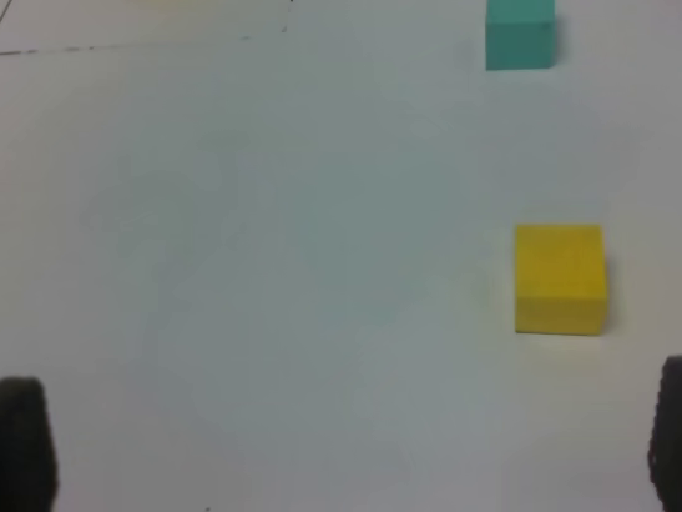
How far away from the fingertips is the teal cube at (520, 23) (centimeters)? Reply in plain English.
36.2 centimetres away.

How far laterally do the gripper fingers have to travel to be aligned with the yellow cube at (560, 277) (centimeters)? Reply in plain English.
11.0 centimetres to the right, roughly.

Distance from the jaw tips to the yellow cube at (560, 277) along the approach axis (centimeters)? Reply in plain English.
Approx. 19.8 centimetres.

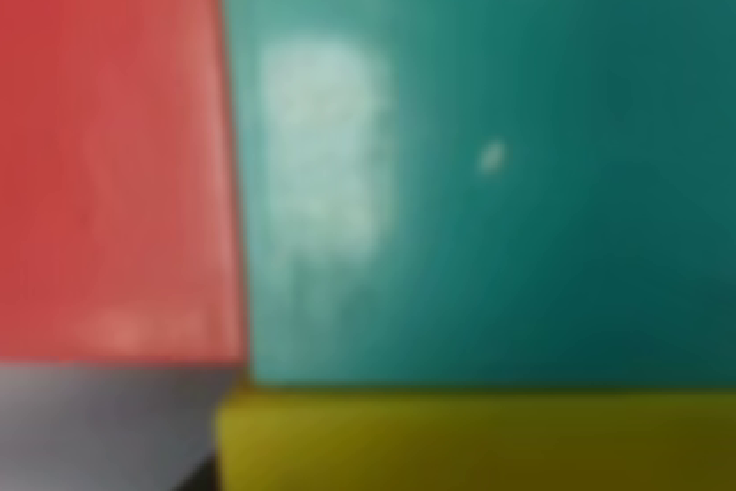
How far away from the fingertips is the teal block at (538, 84) (centimeters)? Reply in plain English.
5.5 centimetres away.

